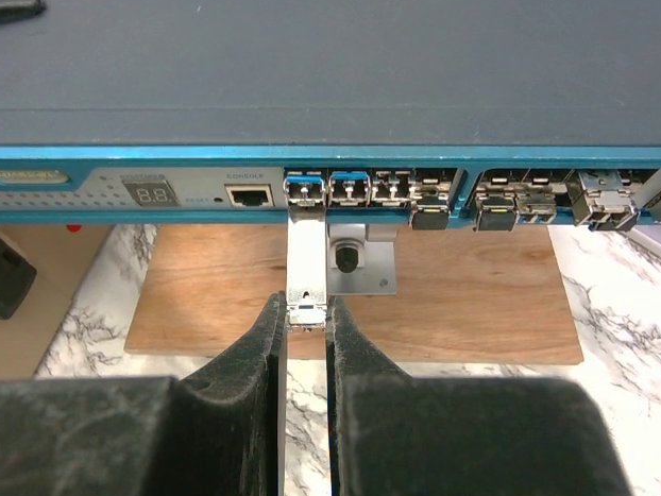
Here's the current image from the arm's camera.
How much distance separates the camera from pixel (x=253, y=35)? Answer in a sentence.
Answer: Along the camera's viewing axis, pixel (x=253, y=35) is 15.4 cm out.
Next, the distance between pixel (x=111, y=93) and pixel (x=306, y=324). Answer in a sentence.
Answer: The distance from pixel (x=111, y=93) to pixel (x=306, y=324) is 10.2 cm.
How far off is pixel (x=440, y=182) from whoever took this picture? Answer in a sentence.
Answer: The distance from the camera to pixel (x=440, y=182) is 14.3 cm.
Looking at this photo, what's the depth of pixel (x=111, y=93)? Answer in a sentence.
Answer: Pixel (x=111, y=93) lies at roughly 14.0 cm from the camera.
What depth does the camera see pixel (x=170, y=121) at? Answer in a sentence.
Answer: From where the picture was taken, pixel (x=170, y=121) is about 13.3 cm away.
